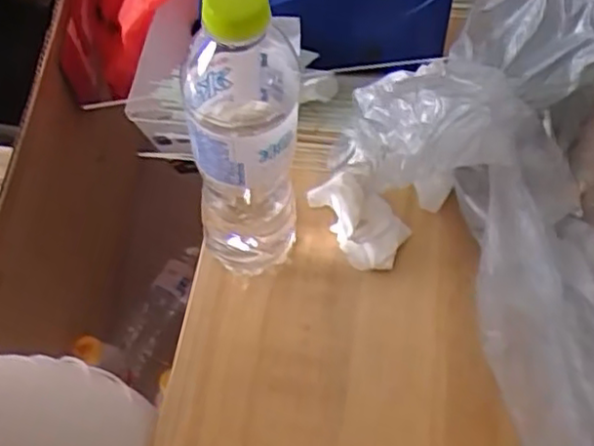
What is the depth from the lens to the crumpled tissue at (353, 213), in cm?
50.8
